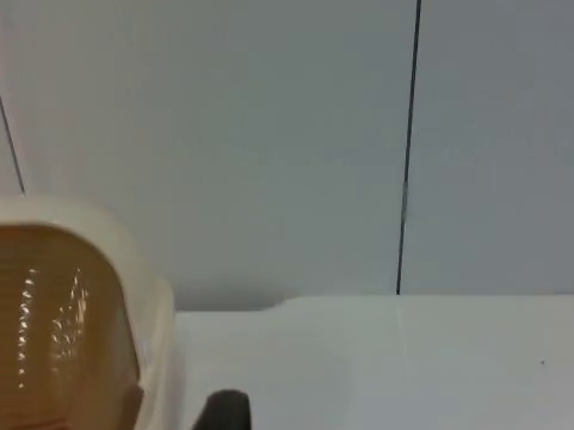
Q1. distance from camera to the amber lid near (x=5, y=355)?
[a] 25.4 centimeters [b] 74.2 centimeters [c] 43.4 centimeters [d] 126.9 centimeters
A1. c

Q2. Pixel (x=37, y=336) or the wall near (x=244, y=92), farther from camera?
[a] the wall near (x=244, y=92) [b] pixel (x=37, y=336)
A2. a

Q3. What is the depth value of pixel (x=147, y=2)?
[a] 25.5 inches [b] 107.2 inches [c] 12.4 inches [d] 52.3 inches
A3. a

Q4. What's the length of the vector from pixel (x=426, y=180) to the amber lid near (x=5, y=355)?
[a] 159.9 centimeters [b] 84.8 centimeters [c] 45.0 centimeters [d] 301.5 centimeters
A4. c

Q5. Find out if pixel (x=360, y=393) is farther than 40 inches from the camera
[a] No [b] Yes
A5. a

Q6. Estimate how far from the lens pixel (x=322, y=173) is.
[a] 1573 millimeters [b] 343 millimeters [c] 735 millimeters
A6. c

